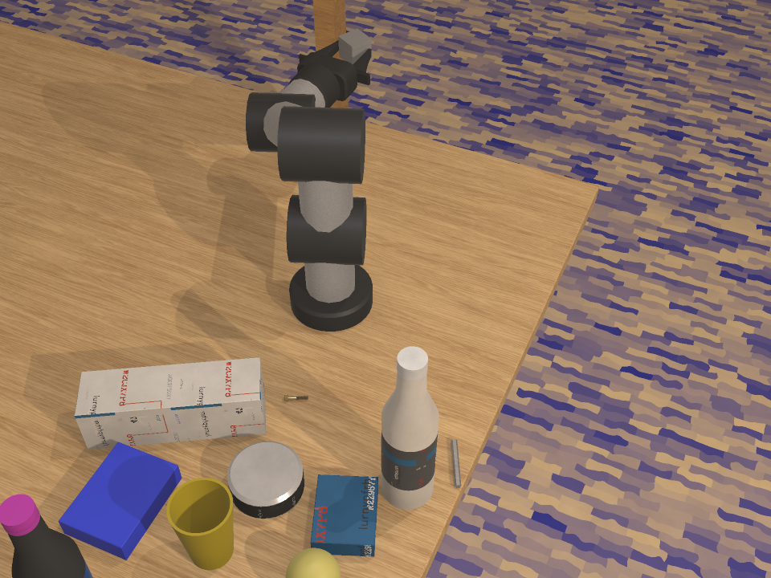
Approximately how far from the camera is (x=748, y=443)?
1.976 m

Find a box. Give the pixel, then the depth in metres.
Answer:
(345, 514), 0.979 metres

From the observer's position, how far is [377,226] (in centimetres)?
134.4

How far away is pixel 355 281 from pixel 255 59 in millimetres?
2024

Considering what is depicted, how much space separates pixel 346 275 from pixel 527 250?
0.978 feet

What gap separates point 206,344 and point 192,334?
2.8 centimetres

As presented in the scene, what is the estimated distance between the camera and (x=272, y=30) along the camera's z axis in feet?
10.433

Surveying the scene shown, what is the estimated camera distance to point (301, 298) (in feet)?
3.913

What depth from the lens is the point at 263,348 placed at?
3.863ft

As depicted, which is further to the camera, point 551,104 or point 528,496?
point 551,104

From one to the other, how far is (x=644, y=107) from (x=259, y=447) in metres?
2.206

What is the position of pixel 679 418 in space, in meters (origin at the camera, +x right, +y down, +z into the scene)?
(0.660, 0.292, 2.022)

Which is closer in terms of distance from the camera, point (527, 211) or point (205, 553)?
point (205, 553)

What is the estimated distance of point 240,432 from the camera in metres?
1.075

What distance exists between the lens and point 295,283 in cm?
121.1

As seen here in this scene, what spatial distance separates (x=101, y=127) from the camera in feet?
4.966

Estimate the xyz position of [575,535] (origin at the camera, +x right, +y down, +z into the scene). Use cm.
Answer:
(38.5, 49.8, 182.0)

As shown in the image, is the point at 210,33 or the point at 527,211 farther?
the point at 210,33

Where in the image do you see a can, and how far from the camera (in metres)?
[266, 479], 1.000 metres
